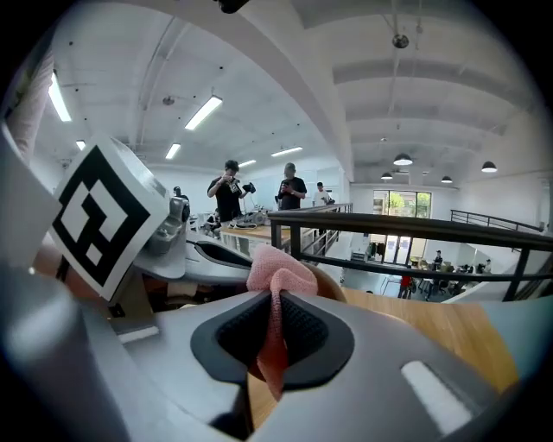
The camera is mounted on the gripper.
The spot at (212, 173) and the spot at (288, 167): which is further from the camera? Reply in plain English. Between the spot at (288, 167) and the spot at (212, 173), the one that lies farther from the camera is the spot at (212, 173).
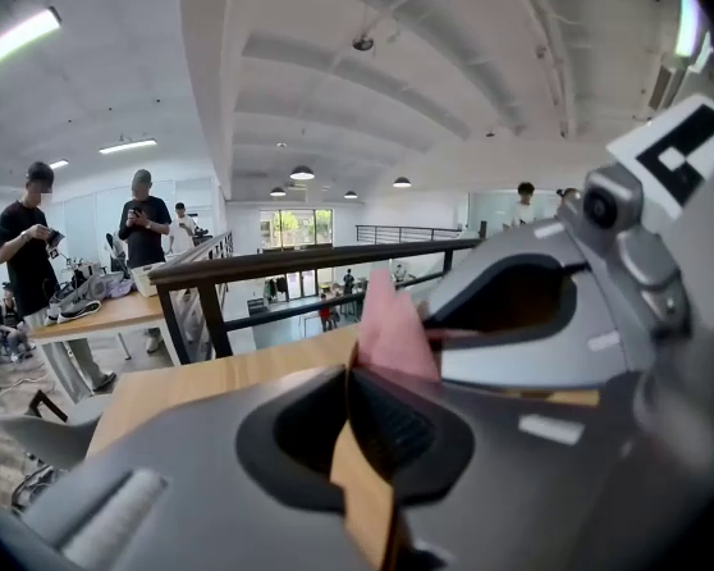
The spot at (371, 117) and the spot at (298, 279): which is further from the camera? Reply in plain English. Between the spot at (298, 279) and the spot at (371, 117), the one that lies farther from the camera is the spot at (298, 279).
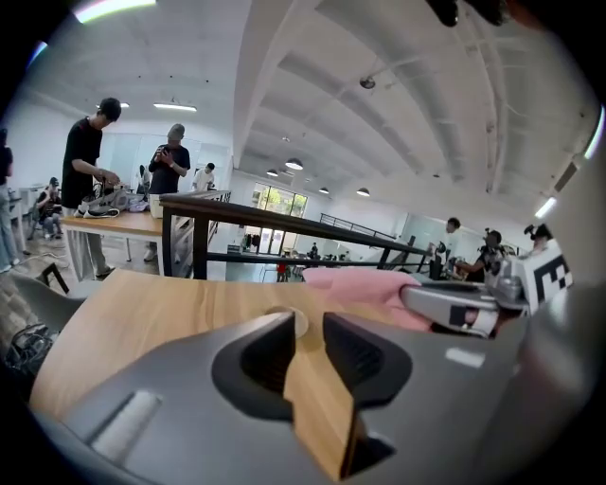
The spot at (307, 240) and the spot at (373, 167): which is further from the camera? Reply in plain English. Between the spot at (373, 167) and the spot at (307, 240), the one that lies farther from the camera is the spot at (307, 240).
